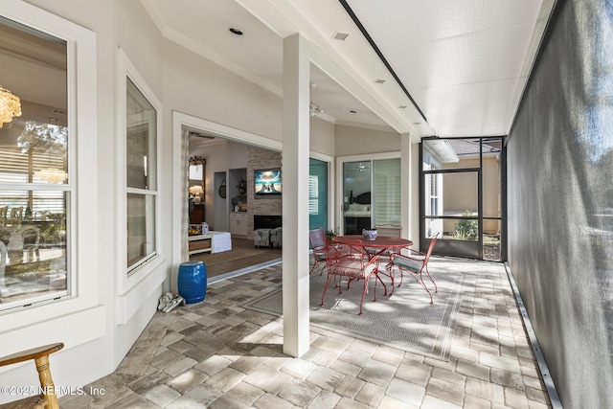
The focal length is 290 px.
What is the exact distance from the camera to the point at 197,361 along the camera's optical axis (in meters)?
2.35

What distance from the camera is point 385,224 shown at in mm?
7105

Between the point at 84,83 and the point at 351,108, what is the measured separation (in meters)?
4.75

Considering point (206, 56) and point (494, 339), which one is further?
point (206, 56)

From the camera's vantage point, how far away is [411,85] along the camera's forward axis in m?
3.71

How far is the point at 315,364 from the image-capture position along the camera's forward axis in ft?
7.60

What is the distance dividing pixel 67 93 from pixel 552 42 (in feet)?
11.2

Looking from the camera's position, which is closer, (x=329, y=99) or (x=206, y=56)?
(x=206, y=56)

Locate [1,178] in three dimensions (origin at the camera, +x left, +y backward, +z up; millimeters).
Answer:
(1814, -1730, 154)

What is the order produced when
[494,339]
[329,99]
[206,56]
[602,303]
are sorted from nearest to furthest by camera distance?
1. [602,303]
2. [494,339]
3. [206,56]
4. [329,99]

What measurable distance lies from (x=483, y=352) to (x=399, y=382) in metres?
0.95

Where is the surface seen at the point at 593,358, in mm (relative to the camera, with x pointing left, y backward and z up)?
(-1344, -1363, -722)

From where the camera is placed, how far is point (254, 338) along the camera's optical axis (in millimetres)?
2736

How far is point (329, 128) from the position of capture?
7.39m

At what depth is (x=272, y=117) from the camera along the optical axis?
5.34 meters

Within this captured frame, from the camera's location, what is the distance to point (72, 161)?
1.98 meters

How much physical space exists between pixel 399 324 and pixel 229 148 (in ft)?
29.6

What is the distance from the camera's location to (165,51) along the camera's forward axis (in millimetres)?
3539

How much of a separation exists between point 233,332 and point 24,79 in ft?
8.27

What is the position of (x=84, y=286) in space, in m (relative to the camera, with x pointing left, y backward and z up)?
(1.54, -2.02, -0.57)

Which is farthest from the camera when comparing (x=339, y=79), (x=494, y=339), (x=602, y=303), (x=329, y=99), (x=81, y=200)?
(x=329, y=99)

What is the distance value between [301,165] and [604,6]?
1.84 m

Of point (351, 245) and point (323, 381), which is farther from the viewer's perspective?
point (351, 245)
